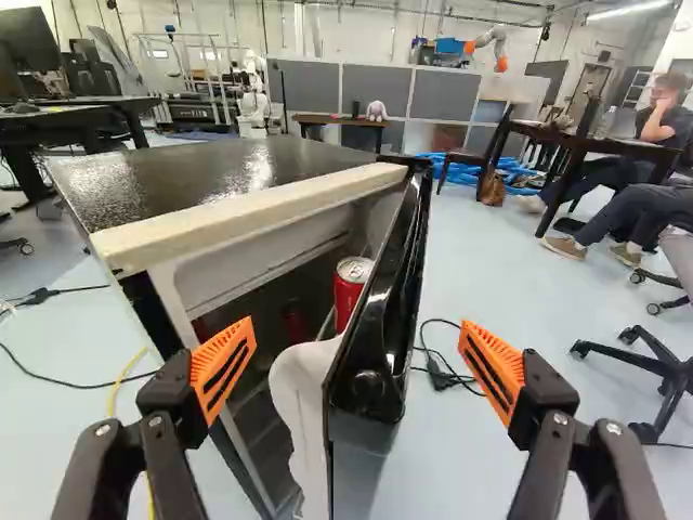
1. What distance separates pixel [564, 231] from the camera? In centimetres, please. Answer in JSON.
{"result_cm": 227.5}
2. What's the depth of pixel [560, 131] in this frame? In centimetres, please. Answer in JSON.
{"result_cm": 195.0}
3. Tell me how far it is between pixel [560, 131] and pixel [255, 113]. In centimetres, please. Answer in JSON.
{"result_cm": 271.3}
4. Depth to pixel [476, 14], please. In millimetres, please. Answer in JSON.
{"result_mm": 6292}
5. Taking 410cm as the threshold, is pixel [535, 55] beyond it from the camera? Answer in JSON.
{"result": true}
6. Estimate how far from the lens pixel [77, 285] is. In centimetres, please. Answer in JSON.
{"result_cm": 132.9}
